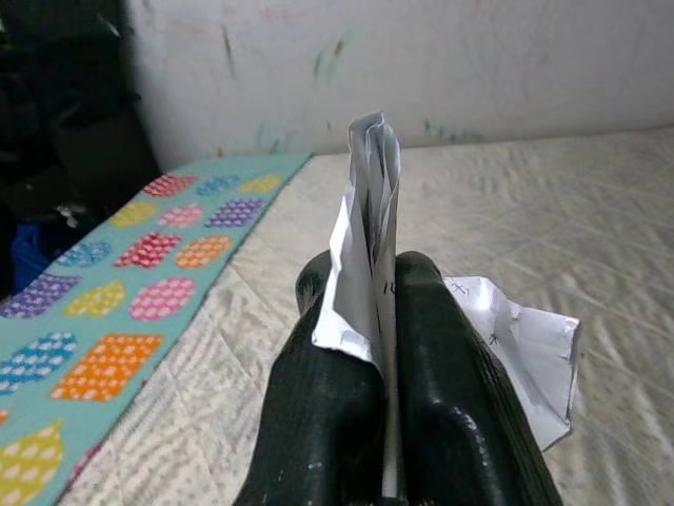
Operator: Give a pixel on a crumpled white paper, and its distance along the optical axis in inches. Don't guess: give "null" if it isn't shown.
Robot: 362,227, 3 in
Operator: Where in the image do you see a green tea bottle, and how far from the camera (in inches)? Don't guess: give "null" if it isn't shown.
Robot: null
